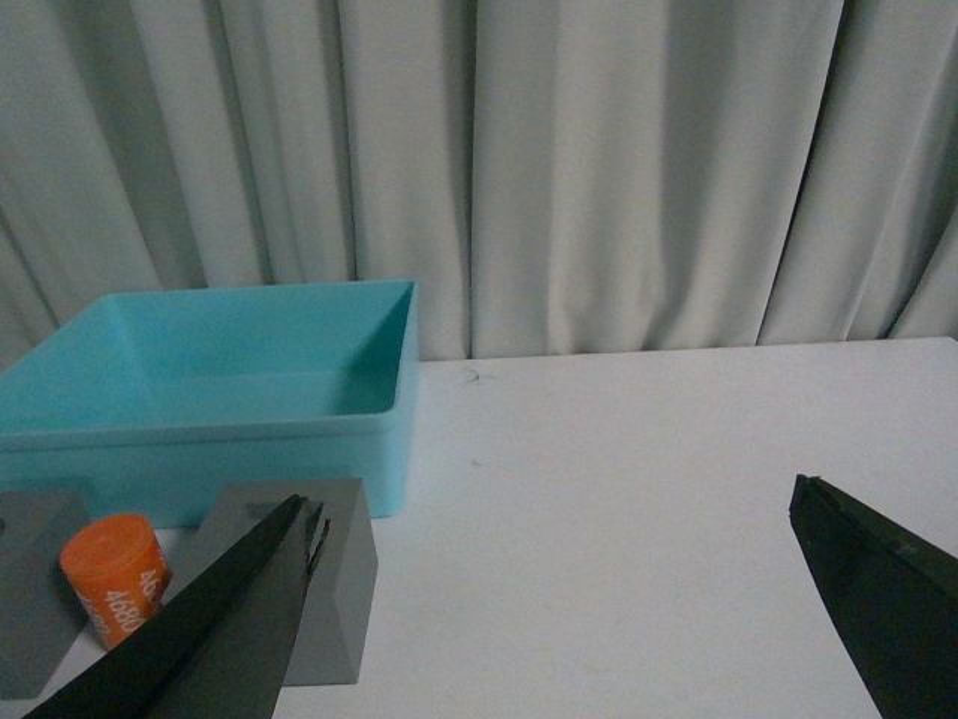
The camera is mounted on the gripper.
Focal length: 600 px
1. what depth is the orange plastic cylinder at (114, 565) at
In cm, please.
32.4 cm.
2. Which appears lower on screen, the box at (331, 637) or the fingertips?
The box at (331, 637).
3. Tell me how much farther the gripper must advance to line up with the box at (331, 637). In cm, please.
12.9 cm.
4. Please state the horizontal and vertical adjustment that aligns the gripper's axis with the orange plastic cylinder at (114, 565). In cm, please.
Left by 20.9 cm / down by 18.7 cm.
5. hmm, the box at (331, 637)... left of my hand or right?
Left.
